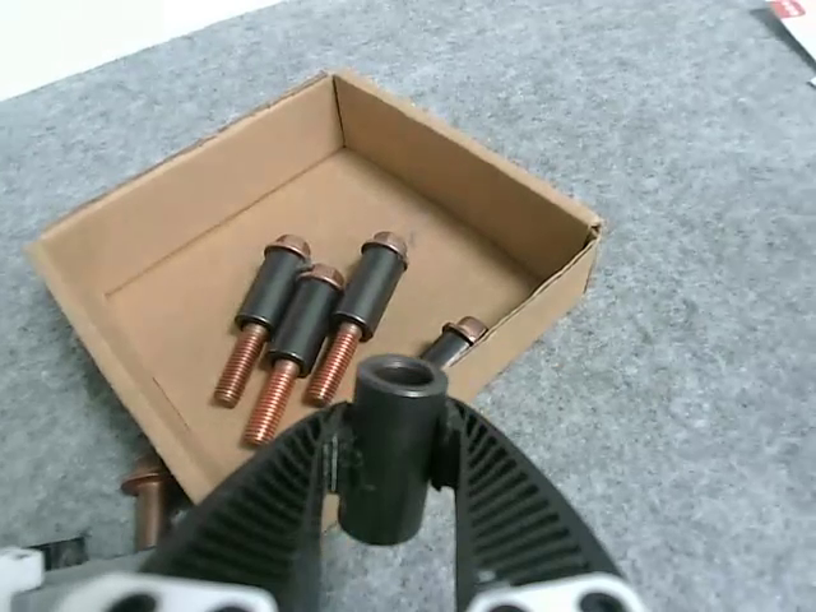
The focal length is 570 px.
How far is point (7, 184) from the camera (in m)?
0.31
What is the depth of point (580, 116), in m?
0.29
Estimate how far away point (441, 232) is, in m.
0.25
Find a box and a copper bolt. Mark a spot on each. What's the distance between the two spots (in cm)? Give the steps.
Box: at (148, 268), depth ≈ 25.0 cm
Copper bolt: at (270, 408), depth ≈ 19.5 cm
Offset in the image plane ≈ 8.5 cm
Depth offset = 25.0 - 19.5 = 5.5 cm
Total distance = sqrt(offset in the image plane^2 + depth offset^2) = sqrt(8.5^2 + 5.5^2) = 10.1 cm
